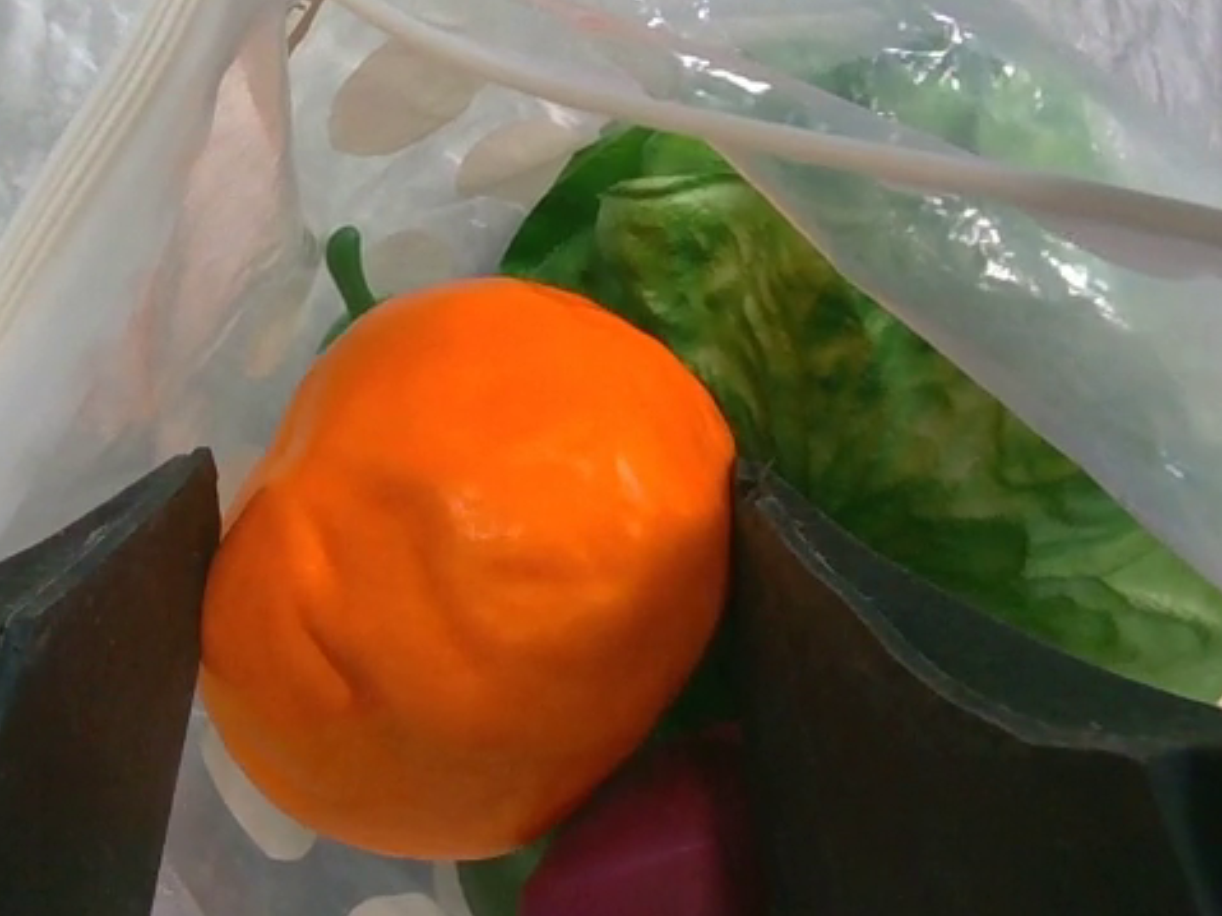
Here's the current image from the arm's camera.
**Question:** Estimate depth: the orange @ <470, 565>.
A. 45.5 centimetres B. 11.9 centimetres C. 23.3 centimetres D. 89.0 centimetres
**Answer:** B.

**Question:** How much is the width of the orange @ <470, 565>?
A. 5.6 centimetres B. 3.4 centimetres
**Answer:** A.

